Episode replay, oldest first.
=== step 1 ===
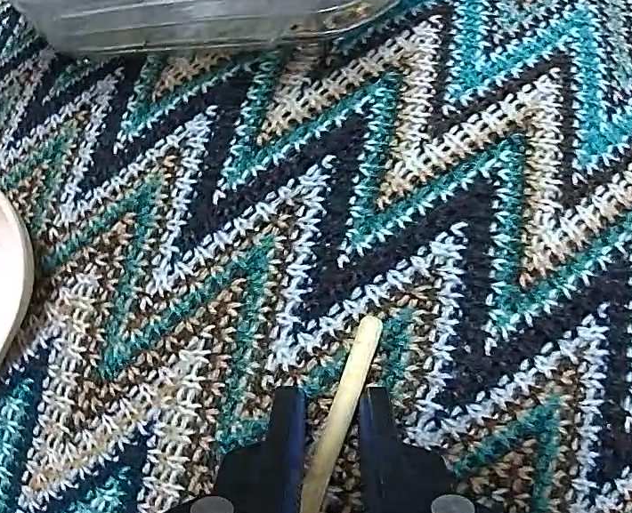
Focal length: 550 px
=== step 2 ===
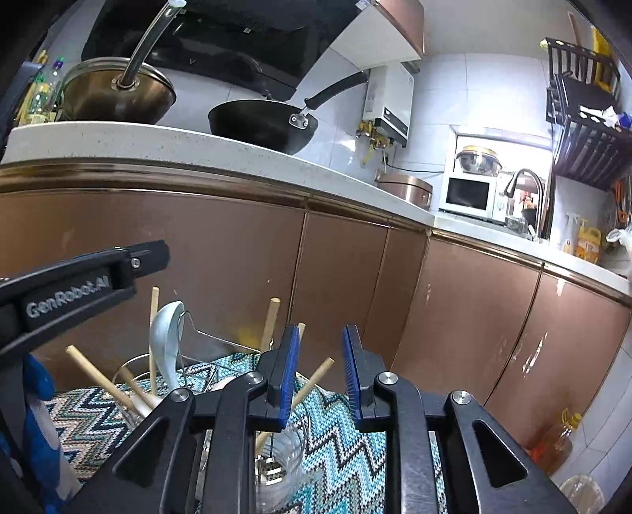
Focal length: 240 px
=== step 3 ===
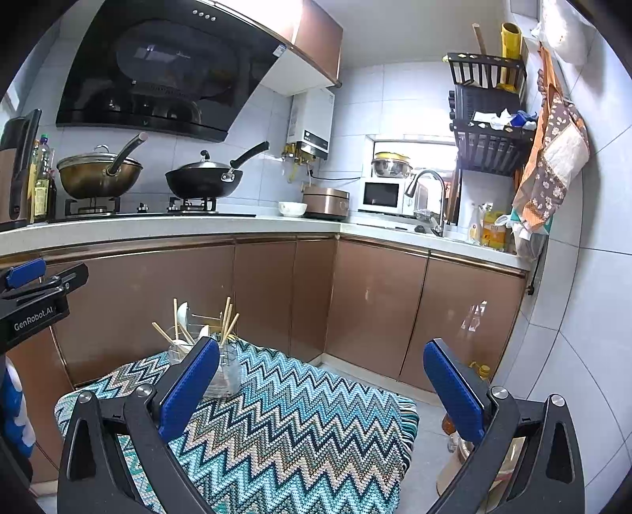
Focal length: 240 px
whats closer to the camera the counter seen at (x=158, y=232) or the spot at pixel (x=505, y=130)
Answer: the counter seen at (x=158, y=232)
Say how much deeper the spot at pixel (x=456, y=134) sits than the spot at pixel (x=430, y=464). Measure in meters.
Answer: approximately 0.220 m
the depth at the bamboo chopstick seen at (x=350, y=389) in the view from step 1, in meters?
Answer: approximately 0.124 m
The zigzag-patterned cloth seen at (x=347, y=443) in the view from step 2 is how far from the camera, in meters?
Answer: approximately 0.250 m
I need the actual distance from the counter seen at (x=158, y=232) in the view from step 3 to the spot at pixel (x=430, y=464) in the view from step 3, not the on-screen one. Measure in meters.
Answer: approximately 1.134 m
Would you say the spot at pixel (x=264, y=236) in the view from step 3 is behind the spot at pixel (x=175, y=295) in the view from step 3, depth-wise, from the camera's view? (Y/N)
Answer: Y
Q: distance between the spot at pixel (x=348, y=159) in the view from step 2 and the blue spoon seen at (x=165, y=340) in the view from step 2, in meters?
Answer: approximately 1.307 m
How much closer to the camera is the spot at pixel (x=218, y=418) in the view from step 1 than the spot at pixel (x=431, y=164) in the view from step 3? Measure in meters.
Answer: 1.302 m
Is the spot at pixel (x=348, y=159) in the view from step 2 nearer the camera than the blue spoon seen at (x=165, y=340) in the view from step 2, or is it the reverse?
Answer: the blue spoon seen at (x=165, y=340) in the view from step 2
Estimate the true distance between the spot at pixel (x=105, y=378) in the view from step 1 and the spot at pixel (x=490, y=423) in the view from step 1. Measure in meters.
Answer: approximately 0.097 m
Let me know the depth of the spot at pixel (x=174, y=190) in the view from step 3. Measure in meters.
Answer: approximately 0.769 m
